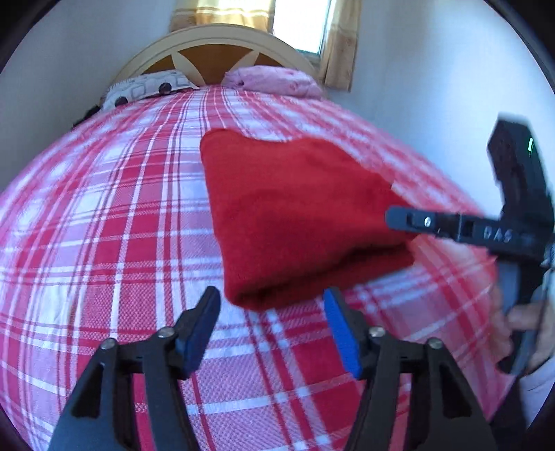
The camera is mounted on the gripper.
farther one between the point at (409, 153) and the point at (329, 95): the point at (329, 95)
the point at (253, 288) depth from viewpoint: 14.6 cm
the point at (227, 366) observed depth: 12.3 cm
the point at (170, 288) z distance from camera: 15.8 cm
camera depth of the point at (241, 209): 17.5 cm
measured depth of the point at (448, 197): 40.4 cm
